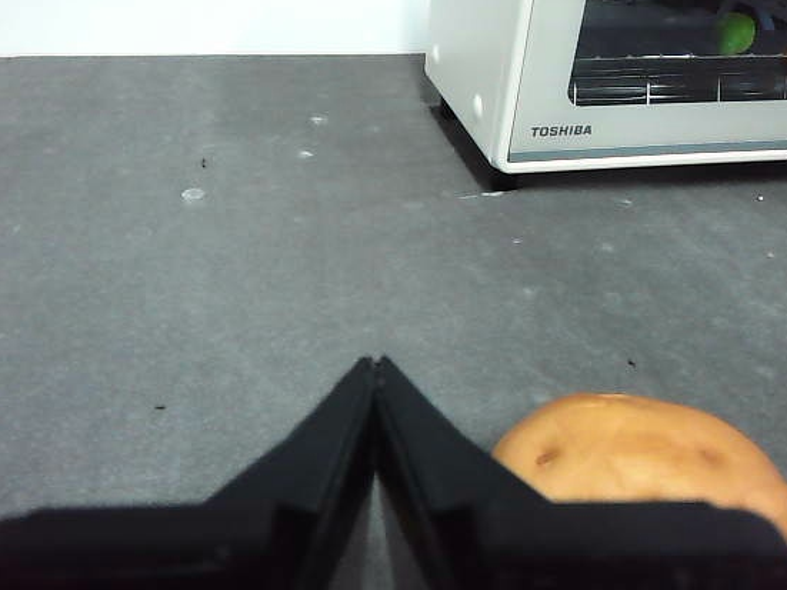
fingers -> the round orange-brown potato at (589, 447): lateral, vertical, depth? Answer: 0.063m to the right, 0.053m down, 0.056m forward.
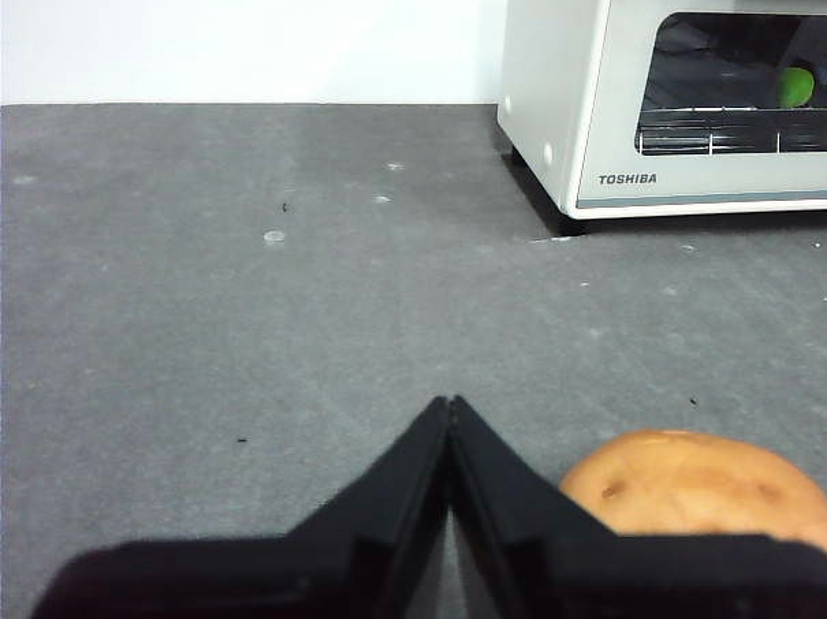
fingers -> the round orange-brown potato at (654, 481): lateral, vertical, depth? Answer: 0.063m to the right, 0.053m down, 0.057m forward.
